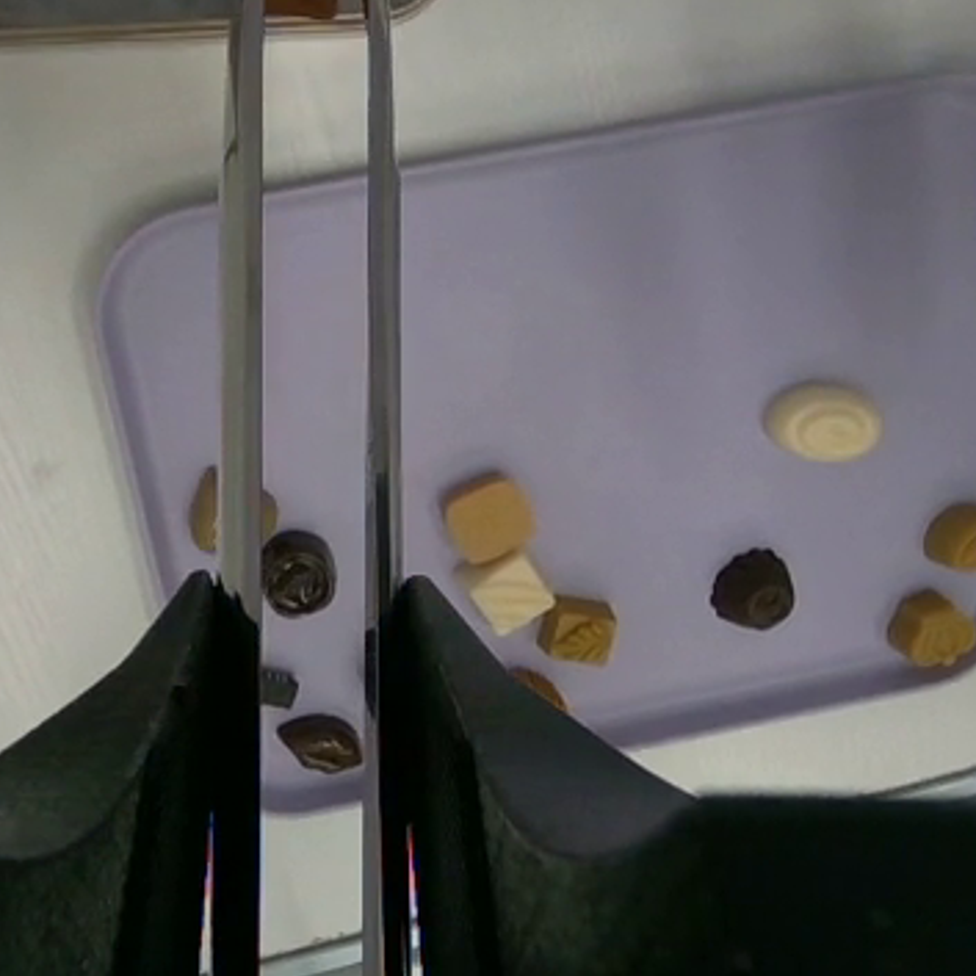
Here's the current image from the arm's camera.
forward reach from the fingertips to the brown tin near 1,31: 17.0cm
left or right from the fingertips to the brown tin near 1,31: left
